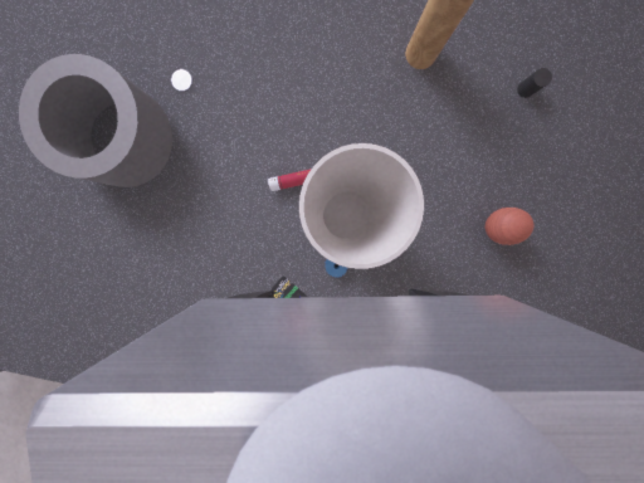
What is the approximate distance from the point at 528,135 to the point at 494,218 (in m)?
0.11

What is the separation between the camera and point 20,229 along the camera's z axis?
0.875ft

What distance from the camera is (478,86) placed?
0.25 meters

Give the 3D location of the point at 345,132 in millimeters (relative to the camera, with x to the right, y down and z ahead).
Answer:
(26, -124, 255)

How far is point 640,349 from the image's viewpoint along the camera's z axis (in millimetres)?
265

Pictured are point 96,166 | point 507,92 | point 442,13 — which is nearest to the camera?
point 442,13

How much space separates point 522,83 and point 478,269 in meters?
0.21

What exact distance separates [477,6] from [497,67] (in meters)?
0.07

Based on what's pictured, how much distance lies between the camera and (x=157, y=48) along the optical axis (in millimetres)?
252

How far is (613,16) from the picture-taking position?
0.24 metres

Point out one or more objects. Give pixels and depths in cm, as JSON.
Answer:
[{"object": "ball", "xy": [510, 225], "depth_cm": 22.3}, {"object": "cup", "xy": [361, 205], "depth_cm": 25.6}, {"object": "cap", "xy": [535, 82], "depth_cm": 23.0}, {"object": "coin", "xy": [181, 81], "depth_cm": 25.2}, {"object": "gear", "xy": [335, 271], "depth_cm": 25.5}, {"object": "cylinder", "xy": [434, 30], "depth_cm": 20.3}]

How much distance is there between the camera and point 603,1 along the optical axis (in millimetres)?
243

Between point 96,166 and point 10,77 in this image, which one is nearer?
point 96,166

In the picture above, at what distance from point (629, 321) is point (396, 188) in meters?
0.34

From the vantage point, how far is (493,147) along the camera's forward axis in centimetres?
25.4

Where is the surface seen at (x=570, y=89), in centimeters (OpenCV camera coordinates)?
(27.6, -16.8, 24.9)

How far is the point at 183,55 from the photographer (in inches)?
9.94
